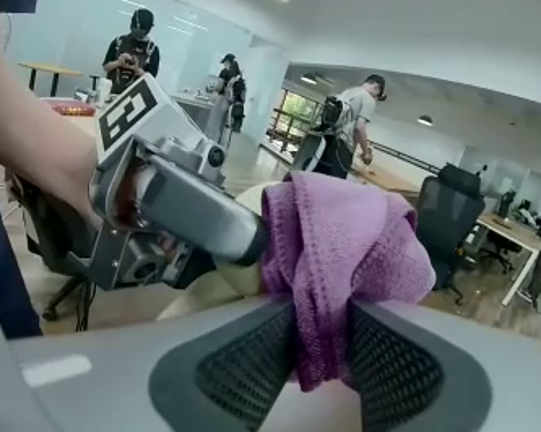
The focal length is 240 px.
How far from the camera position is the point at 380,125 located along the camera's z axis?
4.83 metres

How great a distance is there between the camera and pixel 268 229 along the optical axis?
11.1cm

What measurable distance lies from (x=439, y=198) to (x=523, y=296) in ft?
6.86

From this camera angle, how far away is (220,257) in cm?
11.2

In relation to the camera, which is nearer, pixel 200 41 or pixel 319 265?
pixel 319 265

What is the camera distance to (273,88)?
502.1 cm

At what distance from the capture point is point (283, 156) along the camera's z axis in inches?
200.38

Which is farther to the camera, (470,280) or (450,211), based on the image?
(470,280)

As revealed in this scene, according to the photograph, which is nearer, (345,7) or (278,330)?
(278,330)

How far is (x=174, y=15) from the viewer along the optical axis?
134.76 inches

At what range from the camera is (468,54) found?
1.86 meters

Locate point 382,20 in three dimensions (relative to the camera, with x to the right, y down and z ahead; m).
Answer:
(1.614, -3.018, 2.761)

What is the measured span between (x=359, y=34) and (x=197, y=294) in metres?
4.53

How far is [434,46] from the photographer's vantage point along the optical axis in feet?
7.22

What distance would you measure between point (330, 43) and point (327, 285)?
16.404 feet

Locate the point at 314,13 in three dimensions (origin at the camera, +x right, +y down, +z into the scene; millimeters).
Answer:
(752, -4328, 4139)

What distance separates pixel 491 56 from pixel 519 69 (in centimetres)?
36.9
